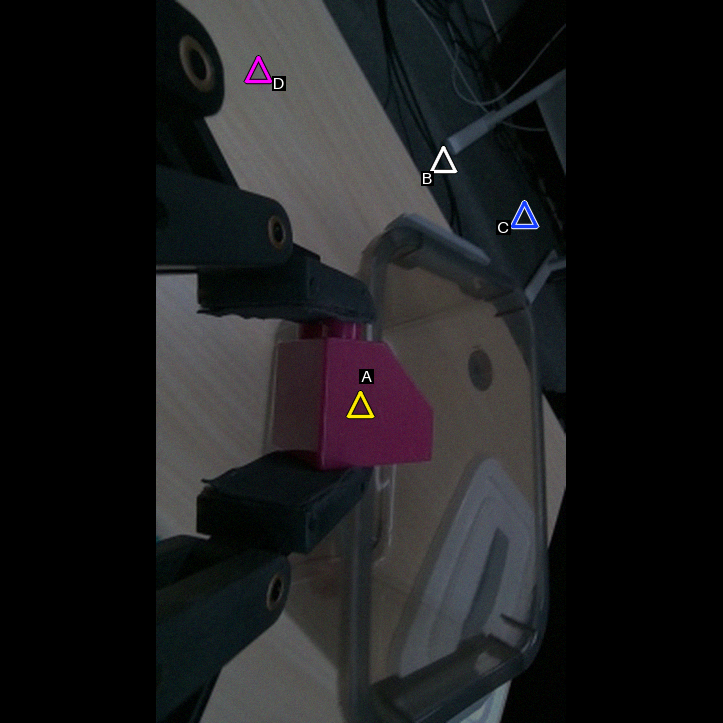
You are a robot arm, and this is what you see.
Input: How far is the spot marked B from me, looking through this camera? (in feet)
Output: around 5.1 ft
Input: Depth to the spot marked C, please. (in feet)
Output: around 6.4 ft
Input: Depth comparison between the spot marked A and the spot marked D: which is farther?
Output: the spot marked D
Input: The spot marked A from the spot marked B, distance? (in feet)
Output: around 5.6 ft
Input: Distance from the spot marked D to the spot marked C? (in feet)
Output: around 6.3 ft
